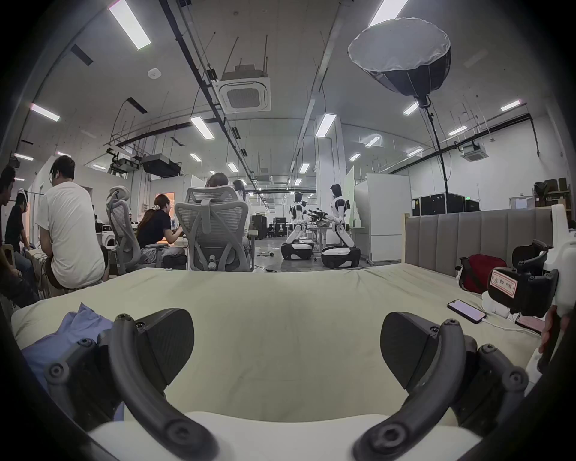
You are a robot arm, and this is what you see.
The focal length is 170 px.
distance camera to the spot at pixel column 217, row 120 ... 3.567 m
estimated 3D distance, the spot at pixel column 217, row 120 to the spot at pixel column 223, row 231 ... 4.016 m
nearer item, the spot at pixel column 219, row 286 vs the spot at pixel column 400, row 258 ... the spot at pixel column 219, row 286
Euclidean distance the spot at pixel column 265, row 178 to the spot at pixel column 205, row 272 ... 7.335 m
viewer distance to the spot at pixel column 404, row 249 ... 1.098 m
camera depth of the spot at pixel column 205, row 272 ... 0.993 m
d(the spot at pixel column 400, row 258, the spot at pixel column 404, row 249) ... 2.282 m
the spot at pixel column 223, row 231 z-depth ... 1.084 m
